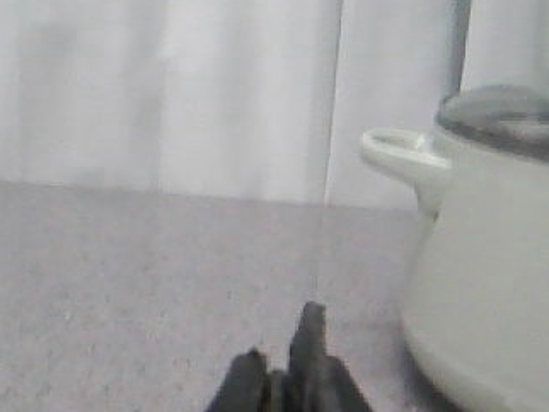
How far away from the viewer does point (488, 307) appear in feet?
1.135

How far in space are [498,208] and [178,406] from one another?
172mm

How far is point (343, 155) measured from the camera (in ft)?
2.584

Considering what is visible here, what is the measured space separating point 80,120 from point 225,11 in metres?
0.166

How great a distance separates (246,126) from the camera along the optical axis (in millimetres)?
784

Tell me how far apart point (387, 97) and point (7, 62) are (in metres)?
0.343

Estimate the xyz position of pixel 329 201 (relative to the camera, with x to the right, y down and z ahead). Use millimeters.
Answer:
(53, -4, 801)

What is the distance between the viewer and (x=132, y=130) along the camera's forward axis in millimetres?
781

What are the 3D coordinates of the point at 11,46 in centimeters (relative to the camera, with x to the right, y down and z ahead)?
(-23.2, -14.0, 75.0)

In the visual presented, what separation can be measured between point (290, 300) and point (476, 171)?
214 millimetres

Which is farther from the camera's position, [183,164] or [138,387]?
[183,164]

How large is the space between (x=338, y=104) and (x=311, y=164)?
62mm

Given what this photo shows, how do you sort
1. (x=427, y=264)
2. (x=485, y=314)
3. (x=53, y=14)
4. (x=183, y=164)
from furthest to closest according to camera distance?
(x=183, y=164)
(x=53, y=14)
(x=427, y=264)
(x=485, y=314)

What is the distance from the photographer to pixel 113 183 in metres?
0.794

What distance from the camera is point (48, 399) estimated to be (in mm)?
387

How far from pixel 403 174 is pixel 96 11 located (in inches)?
17.84

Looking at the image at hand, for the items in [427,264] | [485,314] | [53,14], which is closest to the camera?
[485,314]

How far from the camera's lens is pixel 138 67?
76.4 centimetres

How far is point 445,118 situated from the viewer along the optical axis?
1.277 ft

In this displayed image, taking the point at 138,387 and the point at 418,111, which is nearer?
the point at 138,387

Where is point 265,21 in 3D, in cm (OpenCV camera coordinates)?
(-0.8, -16.6, 75.6)

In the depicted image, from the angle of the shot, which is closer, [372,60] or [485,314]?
[485,314]

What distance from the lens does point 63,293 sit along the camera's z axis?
1.715 feet
